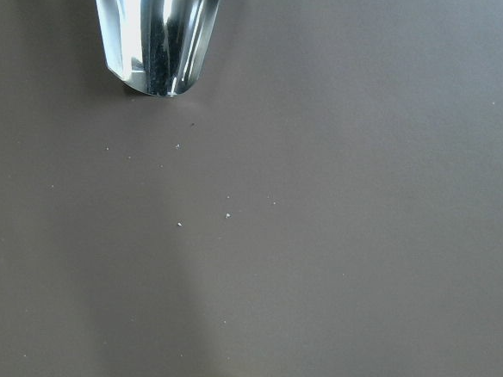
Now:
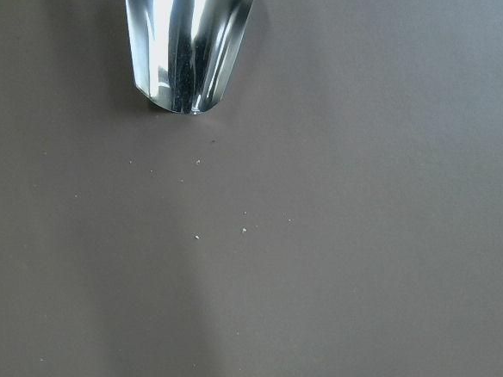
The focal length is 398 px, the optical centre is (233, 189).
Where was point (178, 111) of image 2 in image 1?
[154, 94]
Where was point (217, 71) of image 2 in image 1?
[192, 51]
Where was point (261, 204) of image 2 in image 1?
[244, 188]
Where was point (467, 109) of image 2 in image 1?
[453, 82]
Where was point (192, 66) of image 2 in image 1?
[166, 48]
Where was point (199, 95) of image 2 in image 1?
[174, 77]
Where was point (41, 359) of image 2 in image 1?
[25, 355]
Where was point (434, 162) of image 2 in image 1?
[421, 138]
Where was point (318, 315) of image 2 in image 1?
[307, 300]
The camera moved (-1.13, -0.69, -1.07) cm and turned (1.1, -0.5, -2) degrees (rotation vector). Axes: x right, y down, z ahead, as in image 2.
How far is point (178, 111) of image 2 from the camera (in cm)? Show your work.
Same point in image 1: (154, 94)
Lens distortion: small
Corrected for the turn = (154, 94) rotated by (-1.1, 0.5, 2) degrees = (161, 100)
Parallax in x = 161 − 178 = -17 px
Pixels from centre = 161 − 233 = -72 px
Depth = (focal length × move right − pixels from centre × move ahead) ÷ parallax = (398 × (-1.13) − (-72) × (-1.07)) ÷ (-17) = (-449.74 − 77.04) ÷ (-17) = -526.78 ÷ (-17) = 31.0 cm
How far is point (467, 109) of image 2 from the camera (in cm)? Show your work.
Same point in image 1: (453, 82)
Lens distortion: small
Corrected for the turn = (453, 82) rotated by (-1.1, 0.5, 2) degrees = (460, 97)
Parallax in y = 97 − 109 = -12 px
Pixels from centre = 97 − 189 = -92 px
Depth = (focal length × move down − pixels from centre × move ahead) ÷ parallax = (398 × (-0.69) − (-92) × (-1.07)) ÷ (-12) = (-274.62 − 98.44) ÷ (-12) = -373.06 ÷ (-12) = 31.1 cm
